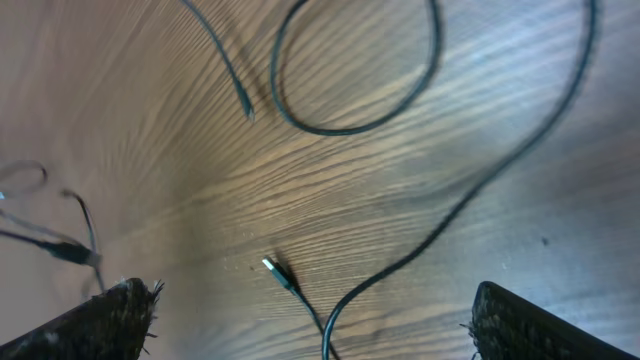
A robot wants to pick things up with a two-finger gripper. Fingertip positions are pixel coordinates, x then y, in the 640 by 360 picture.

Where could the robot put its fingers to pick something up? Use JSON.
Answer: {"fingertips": [[278, 286], [296, 257]]}

